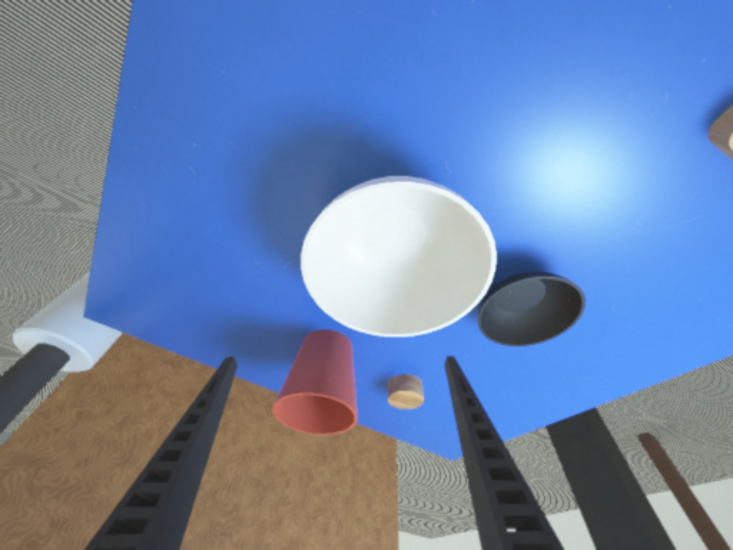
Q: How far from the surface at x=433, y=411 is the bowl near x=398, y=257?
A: about 306 millimeters
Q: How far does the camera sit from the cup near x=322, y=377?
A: about 296 millimeters
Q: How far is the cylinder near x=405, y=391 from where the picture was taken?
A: about 389 millimeters
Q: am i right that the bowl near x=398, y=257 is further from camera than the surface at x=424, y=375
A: no
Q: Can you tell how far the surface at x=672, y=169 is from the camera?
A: about 223 millimeters
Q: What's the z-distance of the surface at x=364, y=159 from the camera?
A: about 230 millimeters
